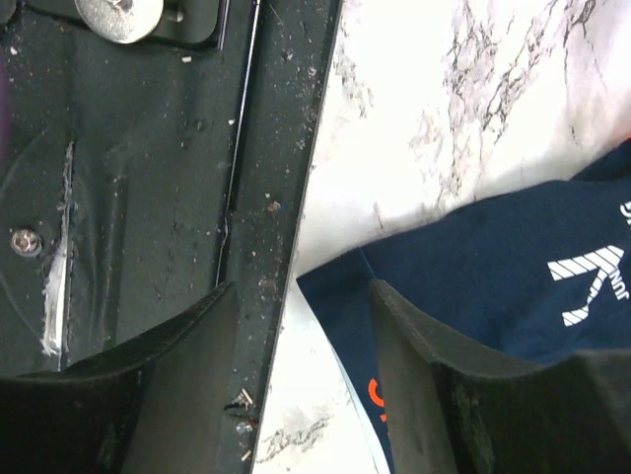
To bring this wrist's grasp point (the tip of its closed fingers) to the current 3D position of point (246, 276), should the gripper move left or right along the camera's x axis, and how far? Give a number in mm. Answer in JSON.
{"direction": "left", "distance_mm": 26}

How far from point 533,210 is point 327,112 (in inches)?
3.88

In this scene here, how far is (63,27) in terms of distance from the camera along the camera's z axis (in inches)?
5.56

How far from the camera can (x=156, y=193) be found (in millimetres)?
160

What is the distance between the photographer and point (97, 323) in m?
0.17

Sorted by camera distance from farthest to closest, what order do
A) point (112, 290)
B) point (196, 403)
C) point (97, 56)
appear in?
point (112, 290) → point (97, 56) → point (196, 403)

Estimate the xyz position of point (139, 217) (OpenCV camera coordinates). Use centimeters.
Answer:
(-7.5, -0.9, 16.1)

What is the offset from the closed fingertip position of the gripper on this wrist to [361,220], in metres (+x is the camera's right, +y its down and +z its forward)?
(0.025, -0.028, 0.022)

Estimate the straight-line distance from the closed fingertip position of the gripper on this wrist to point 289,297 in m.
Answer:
0.03

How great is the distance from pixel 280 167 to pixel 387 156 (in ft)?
0.15

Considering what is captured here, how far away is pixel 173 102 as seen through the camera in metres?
0.15

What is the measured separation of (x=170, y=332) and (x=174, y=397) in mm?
17

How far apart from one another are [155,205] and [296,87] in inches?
3.01

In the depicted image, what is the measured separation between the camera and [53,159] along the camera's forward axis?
0.15 meters

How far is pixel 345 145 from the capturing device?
0.16 metres

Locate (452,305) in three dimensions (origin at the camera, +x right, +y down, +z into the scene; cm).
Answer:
(5.8, 2.9, 16.9)

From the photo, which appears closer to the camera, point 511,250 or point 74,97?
point 74,97

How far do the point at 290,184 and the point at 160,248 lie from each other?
0.06m

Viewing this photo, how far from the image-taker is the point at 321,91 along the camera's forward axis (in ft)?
0.52

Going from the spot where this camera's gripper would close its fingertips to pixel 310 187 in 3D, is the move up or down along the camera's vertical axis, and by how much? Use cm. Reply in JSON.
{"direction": "up", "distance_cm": 4.2}

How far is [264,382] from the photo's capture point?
0.20 metres

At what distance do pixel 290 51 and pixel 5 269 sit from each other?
0.15m

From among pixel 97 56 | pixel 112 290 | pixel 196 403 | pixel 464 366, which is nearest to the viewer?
pixel 464 366

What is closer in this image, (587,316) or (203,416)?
(203,416)

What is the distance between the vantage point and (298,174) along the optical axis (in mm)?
167

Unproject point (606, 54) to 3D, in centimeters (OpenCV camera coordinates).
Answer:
(12.4, -7.9, 16.5)

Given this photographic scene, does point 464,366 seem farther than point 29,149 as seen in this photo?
No
